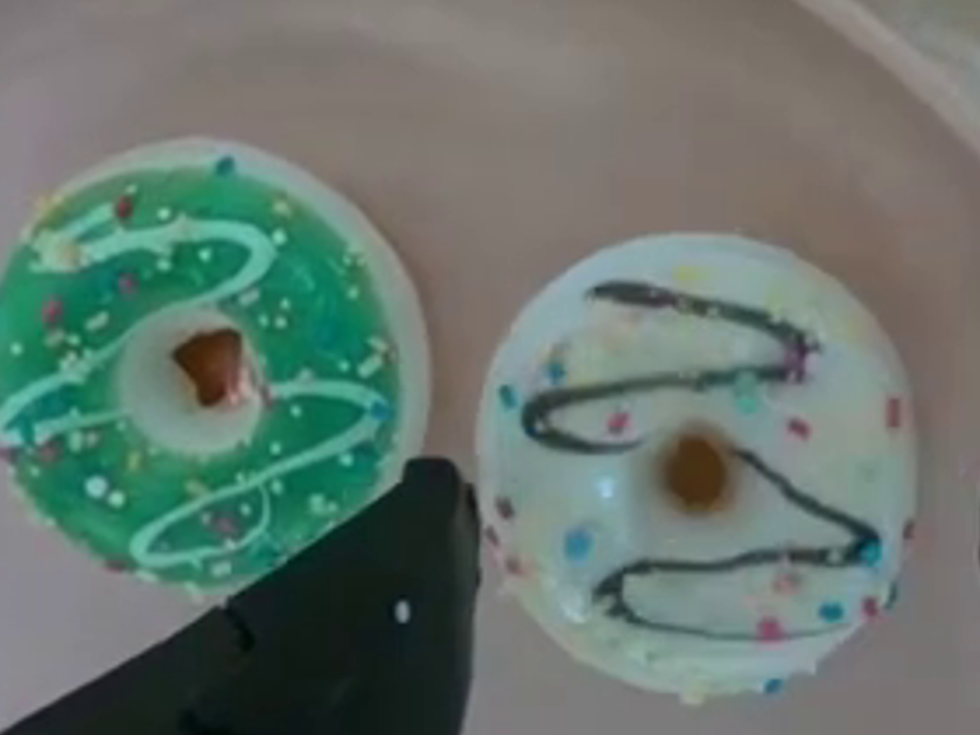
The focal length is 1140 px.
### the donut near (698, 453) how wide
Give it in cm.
I'd put it at 4.5 centimetres.

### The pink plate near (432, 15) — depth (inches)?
Roughly 4.7 inches from the viewpoint.

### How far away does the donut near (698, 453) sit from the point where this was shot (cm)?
Its depth is about 11.7 centimetres.

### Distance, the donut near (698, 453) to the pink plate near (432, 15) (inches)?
Around 2.1 inches, point to point.

